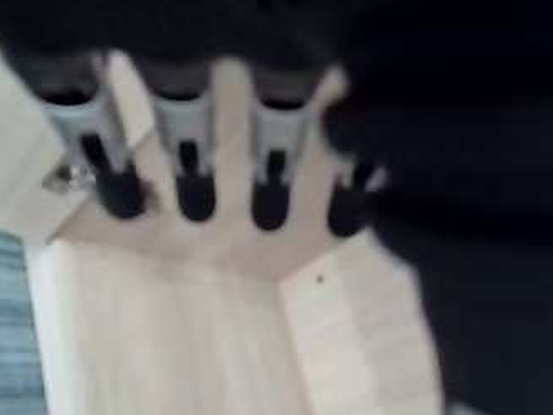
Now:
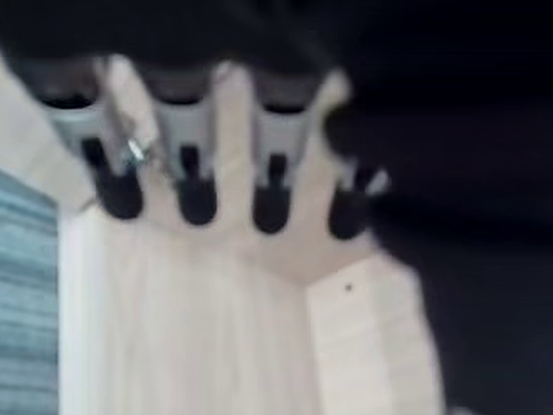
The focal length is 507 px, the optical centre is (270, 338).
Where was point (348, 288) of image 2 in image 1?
[320, 279]
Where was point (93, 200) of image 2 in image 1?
[57, 232]
